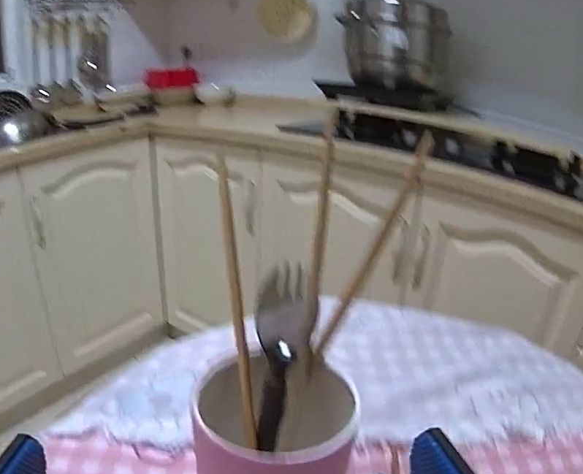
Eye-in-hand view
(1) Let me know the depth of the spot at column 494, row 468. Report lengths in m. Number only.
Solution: 0.285
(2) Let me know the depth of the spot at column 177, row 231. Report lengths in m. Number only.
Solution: 1.354
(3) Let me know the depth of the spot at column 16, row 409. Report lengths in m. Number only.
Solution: 1.063
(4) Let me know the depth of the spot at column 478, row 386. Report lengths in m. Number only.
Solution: 0.371
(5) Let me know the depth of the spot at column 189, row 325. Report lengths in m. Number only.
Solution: 1.467
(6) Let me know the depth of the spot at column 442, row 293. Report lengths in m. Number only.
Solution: 0.913
